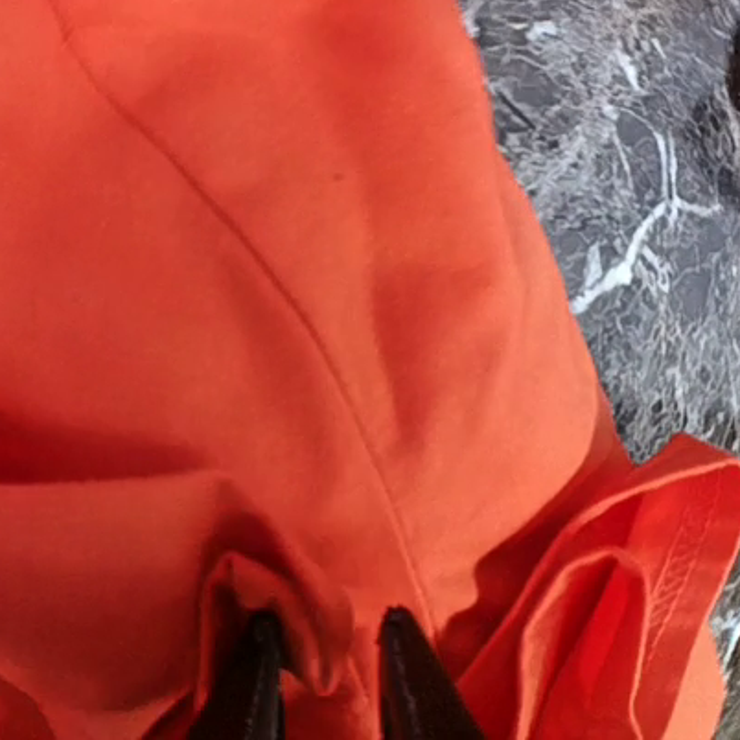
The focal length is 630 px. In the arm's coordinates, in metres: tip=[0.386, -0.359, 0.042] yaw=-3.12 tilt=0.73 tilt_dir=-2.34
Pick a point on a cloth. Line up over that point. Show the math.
Cloth: pixel (159, 324)
Where the gripper would land: (332, 635)
Offset right in the image ≈ -0.026 m
Offset up in the image ≈ 0.051 m
Image right, in the arm's axes = (cos(yaw), sin(yaw)) = (cos(-3.12), sin(-3.12)) = (-1.000, -0.022)
Image up, in the arm's axes = (-sin(yaw), cos(yaw)) = (0.022, -1.000)
Move = offset right · image right + offset up · image up = -0.026 · (-1.000, -0.022) + 0.051 · (0.022, -1.000) = (0.027, -0.050) m
New position = tip + move = (0.386, -0.359) + (0.027, -0.050) = (0.413, -0.409) m
Length of the move = √(0.027² + (-0.050)²) = 0.057 m
Lined up before the move (within 0.02 m)? 0.057 ≥ 0.02, so no
